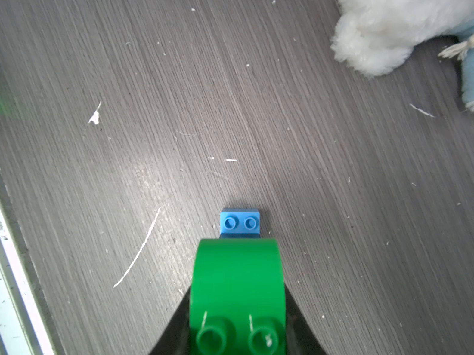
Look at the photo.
1. Is the blue brick at (239, 223) misaligned with the gripper's forward direction by a distance of more than 2.8 cm?
No.
2. Is the straight-line distance between the gripper's fingertips and the green brick at (238, 275) at most 2 cm?
No.
3. The blue brick at (239, 223) stays put; to reach it, must the green brick at (238, 275) move farther from the camera or closer to it?
Farther.
